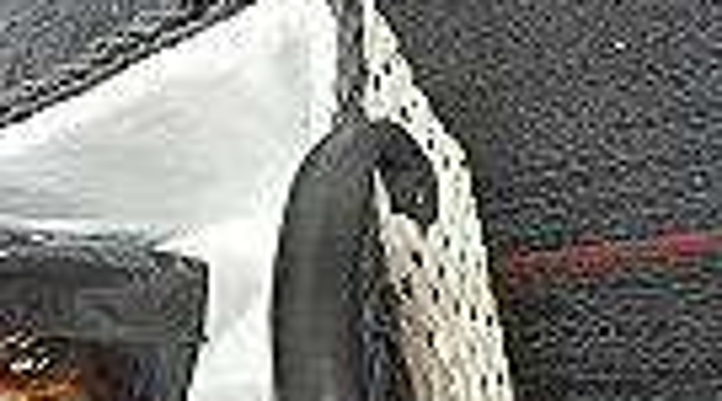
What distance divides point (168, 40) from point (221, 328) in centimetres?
20.8

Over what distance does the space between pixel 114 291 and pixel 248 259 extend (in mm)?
96

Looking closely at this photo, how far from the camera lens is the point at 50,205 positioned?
11.21 inches

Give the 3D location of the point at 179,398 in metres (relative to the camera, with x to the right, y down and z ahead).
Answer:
(-0.125, 0.136, 0.310)

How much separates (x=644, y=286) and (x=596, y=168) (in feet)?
0.22

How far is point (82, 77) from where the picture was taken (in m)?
0.20

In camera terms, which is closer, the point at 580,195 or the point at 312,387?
the point at 312,387

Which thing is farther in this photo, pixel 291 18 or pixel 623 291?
pixel 623 291

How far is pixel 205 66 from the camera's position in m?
0.18

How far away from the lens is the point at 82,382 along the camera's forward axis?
24.6 cm

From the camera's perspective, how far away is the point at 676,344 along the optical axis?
21.8 centimetres

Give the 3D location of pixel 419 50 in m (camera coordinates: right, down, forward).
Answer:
(0.041, -0.105, 0.335)

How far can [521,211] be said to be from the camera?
27.0cm

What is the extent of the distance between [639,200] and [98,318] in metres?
0.28

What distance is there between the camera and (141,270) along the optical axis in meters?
0.28

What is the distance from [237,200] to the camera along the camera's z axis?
0.31 meters

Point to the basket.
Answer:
[446, 275]

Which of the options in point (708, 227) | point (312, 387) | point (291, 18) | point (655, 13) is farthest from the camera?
point (655, 13)
